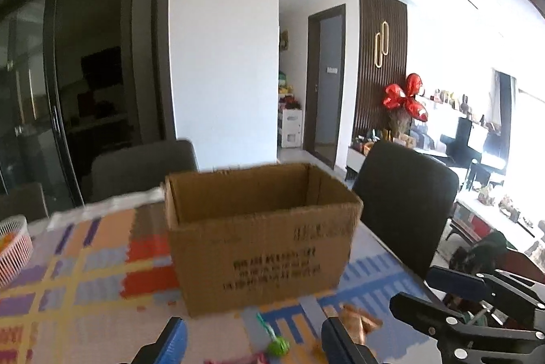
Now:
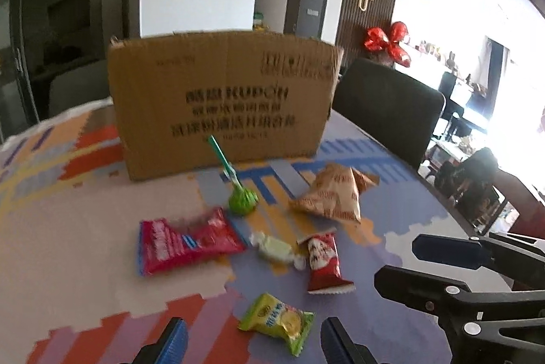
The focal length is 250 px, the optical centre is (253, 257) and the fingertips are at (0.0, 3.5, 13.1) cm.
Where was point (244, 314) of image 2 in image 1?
out of view
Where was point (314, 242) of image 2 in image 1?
out of view
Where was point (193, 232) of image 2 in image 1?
out of view
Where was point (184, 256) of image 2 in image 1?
out of view
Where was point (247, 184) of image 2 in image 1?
[281, 325]
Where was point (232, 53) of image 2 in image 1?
[270, 230]
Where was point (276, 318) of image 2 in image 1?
out of view
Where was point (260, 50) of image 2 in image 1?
[292, 224]
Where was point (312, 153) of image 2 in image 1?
[334, 285]
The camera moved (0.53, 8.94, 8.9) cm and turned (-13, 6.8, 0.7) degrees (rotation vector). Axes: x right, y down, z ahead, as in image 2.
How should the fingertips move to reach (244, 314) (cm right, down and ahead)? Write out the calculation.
In image 1: out of view, so can't triangulate
Depth by eye ≈ 16.5 cm
Right of the camera = (x − centre x) × depth ÷ focal length = (244 − 253) × 16.5 ÷ 250 = -0.6 cm
Down from the camera = (y − centre y) × depth ÷ focal length = (314 − 257) × 16.5 ÷ 250 = 3.8 cm
From the fingertips = (right, down, depth) − fingertips = (-0.6, 3.8, 16.5) − (0.0, 3.5, 13.1) = (-0.6, 0.3, 3.4) cm
Between the fingers? no
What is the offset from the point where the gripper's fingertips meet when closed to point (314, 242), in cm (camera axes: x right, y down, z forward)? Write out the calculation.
In image 1: out of view, so can't triangulate
Depth by eye ≈ 18.5 cm
Right of the camera = (x − centre x) × depth ÷ focal length = (314 − 253) × 18.5 ÷ 250 = 4.5 cm
Down from the camera = (y − centre y) × depth ÷ focal length = (242 − 257) × 18.5 ÷ 250 = -1.1 cm
From the fingertips = (right, down, depth) − fingertips = (4.5, -1.1, 18.5) − (0.0, 3.5, 13.1) = (4.5, -4.6, 5.4) cm
Between the fingers? no
